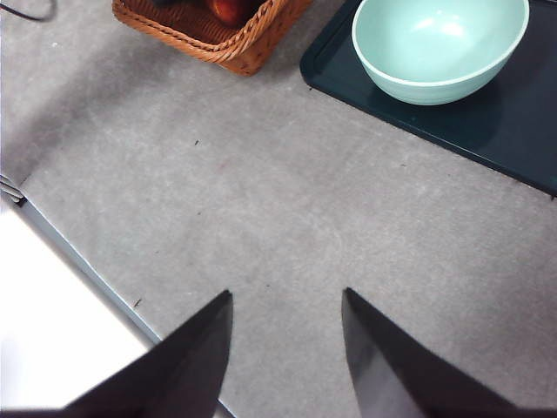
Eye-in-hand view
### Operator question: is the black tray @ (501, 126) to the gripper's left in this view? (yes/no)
No

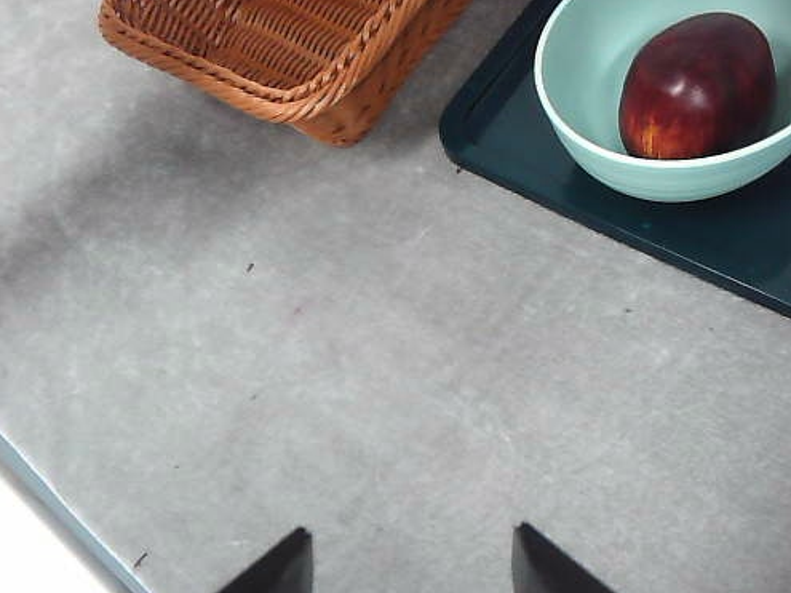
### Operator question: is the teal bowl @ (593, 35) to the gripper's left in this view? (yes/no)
No

